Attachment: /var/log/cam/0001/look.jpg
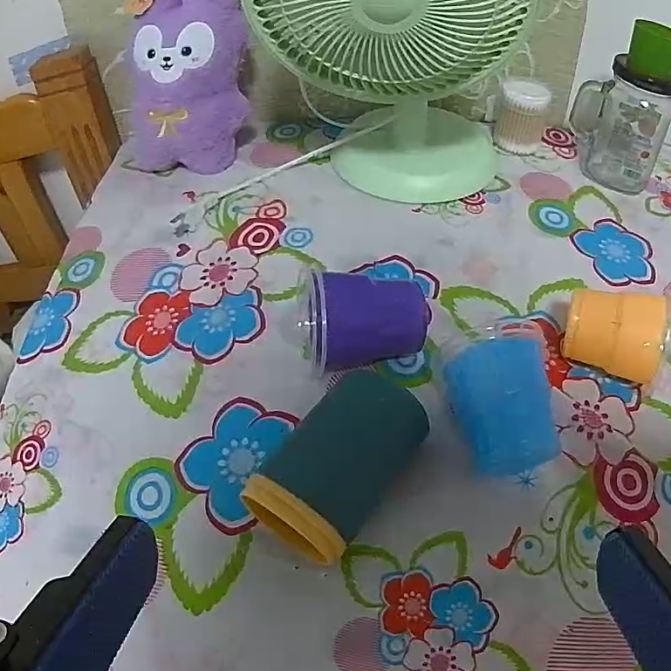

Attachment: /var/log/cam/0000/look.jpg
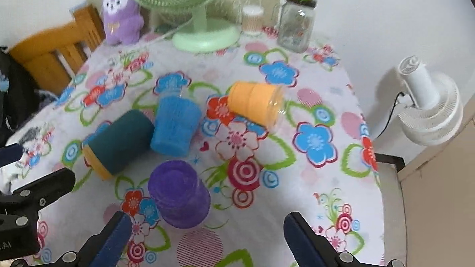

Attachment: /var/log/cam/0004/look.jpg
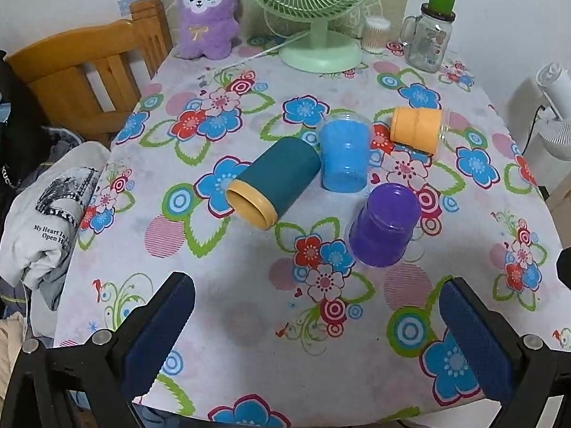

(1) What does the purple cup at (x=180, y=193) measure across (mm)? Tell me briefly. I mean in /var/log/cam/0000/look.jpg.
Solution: The purple cup at (x=180, y=193) is approximately 52 mm in width.
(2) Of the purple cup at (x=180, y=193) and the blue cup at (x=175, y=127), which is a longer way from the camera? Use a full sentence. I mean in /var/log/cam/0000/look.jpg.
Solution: Of the purple cup at (x=180, y=193) and the blue cup at (x=175, y=127), the more remote from the camera is the blue cup.
